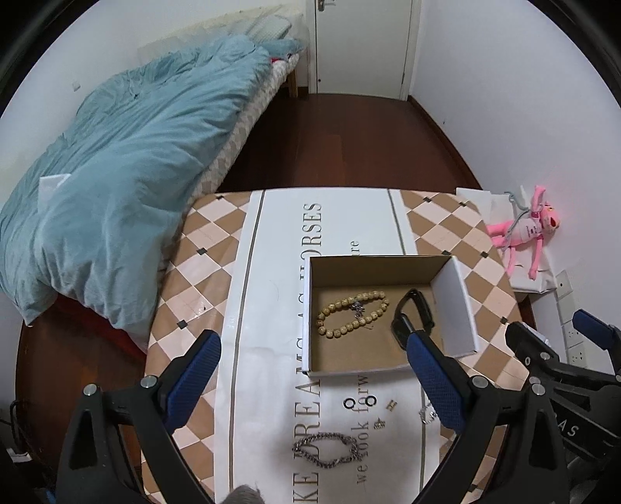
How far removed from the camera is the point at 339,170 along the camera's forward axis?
113.8 centimetres

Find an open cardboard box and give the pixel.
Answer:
[454,306]

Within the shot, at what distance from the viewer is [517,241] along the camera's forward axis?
1.995 ft

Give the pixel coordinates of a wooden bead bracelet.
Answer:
(351, 314)

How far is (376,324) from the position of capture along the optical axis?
10.95 inches

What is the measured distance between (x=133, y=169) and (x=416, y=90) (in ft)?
7.294

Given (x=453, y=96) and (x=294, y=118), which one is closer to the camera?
(x=453, y=96)

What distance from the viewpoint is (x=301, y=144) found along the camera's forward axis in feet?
4.172

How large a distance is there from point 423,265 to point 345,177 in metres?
0.944

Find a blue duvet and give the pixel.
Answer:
(116, 162)

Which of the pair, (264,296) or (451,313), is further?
(264,296)

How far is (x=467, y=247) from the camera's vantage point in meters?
0.339

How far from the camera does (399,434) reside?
0.207 metres

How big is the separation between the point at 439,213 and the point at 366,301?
0.228 m

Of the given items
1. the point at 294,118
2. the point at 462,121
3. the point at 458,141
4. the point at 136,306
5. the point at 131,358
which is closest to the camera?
the point at 136,306

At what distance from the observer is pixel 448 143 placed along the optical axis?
1238 millimetres

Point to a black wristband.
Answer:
(413, 314)

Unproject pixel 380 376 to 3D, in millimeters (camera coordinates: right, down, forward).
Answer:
(79, 131, 247)

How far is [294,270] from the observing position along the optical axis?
1.059ft

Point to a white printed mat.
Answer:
[280, 240]

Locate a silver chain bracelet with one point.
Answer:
(326, 449)

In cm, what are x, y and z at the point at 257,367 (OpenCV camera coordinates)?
(-6.5, 12.1, 25.5)

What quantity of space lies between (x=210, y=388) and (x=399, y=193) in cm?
42.9
